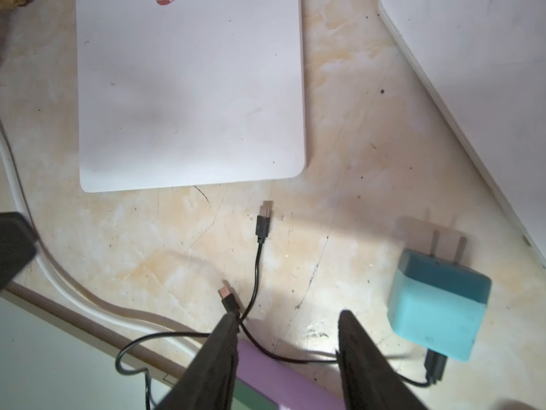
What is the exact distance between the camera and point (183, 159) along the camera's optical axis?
0.188 meters

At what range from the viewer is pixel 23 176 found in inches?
10.84

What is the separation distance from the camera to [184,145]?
7.39 inches

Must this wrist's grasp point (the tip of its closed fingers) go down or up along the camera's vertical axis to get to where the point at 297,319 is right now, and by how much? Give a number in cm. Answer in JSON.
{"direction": "down", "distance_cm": 3.2}

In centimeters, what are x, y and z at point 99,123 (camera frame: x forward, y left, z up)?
(21.8, 15.9, 6.9)

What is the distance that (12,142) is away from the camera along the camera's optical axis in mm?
281

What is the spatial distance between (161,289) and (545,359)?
275mm

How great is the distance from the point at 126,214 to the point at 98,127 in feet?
0.258

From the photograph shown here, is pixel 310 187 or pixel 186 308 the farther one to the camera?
pixel 186 308

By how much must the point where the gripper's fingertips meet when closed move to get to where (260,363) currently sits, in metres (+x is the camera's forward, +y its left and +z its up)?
(0.074, 0.014, -0.058)

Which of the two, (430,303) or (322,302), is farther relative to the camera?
(322,302)

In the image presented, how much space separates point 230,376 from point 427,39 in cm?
19.6

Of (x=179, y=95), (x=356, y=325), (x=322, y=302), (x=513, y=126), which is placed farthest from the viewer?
(x=179, y=95)

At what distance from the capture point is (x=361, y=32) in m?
0.156

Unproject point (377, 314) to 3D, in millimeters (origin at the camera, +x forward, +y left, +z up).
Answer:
(156, -73, -71)

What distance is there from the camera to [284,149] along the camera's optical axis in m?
0.161

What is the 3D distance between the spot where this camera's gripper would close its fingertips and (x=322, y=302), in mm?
81

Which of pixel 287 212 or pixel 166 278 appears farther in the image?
pixel 166 278

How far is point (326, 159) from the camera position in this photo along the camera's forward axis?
0.543ft

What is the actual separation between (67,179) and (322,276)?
27.7 centimetres

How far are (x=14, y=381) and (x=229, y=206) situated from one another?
30.7 centimetres

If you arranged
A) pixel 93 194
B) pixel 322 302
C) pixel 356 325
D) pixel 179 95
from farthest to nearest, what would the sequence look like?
pixel 93 194 → pixel 179 95 → pixel 322 302 → pixel 356 325

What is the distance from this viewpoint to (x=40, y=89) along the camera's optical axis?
26.5 cm

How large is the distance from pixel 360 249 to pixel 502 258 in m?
0.082

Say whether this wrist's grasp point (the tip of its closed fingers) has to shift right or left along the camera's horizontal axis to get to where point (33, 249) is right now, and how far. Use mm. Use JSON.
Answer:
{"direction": "left", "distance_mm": 96}

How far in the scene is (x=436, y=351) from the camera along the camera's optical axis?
0.128 meters

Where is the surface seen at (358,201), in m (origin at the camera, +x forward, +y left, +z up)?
(0.159, -0.061, 0.002)
